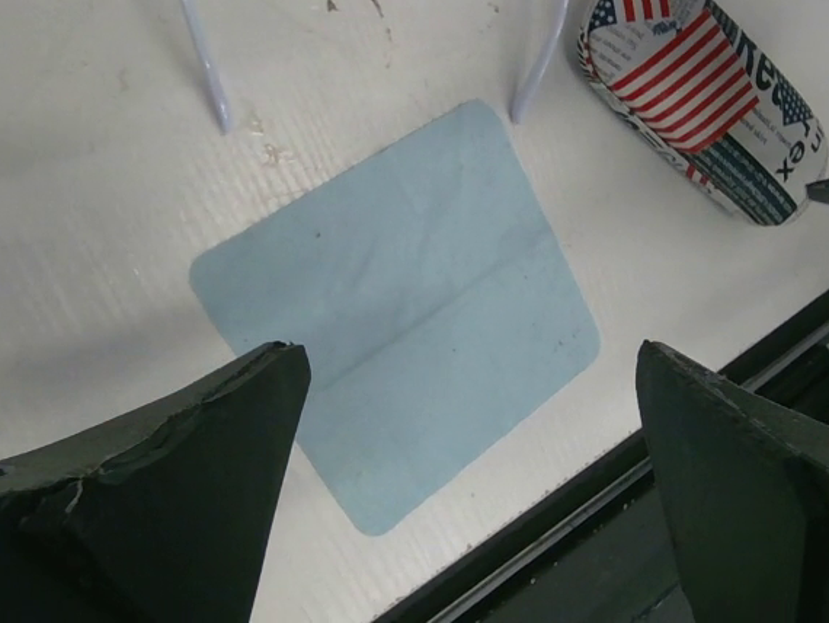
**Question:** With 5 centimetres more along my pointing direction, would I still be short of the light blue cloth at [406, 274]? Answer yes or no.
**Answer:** yes

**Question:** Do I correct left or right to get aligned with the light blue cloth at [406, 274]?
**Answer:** left

